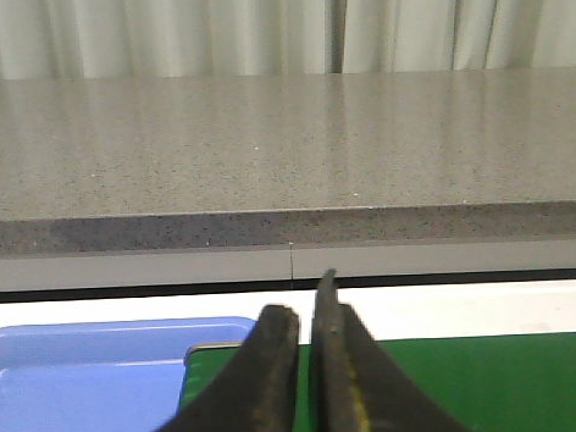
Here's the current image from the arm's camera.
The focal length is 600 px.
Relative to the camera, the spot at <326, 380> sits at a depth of 91 mm.
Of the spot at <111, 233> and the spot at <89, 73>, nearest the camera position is the spot at <111, 233>.
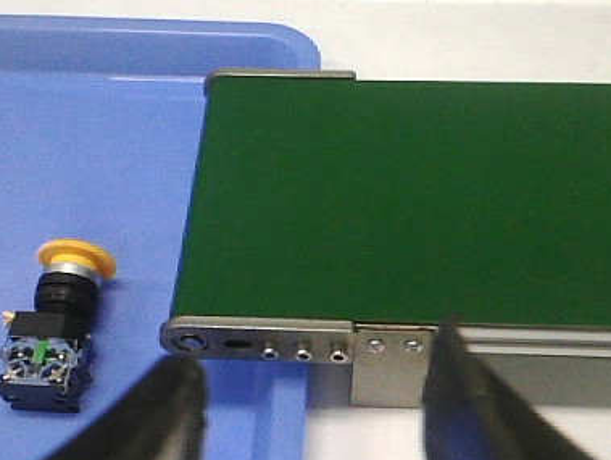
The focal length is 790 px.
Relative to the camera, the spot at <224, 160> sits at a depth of 382 mm.
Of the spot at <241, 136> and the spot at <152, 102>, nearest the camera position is the spot at <241, 136>.
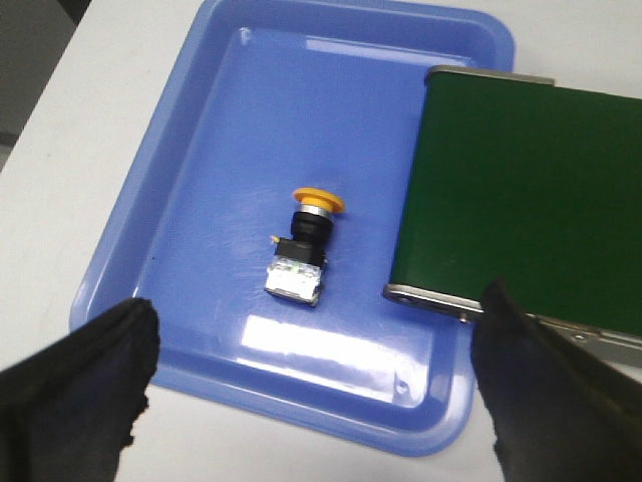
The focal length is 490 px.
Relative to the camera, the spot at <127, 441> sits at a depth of 94 mm.
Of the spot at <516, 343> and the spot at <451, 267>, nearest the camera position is the spot at <516, 343>.
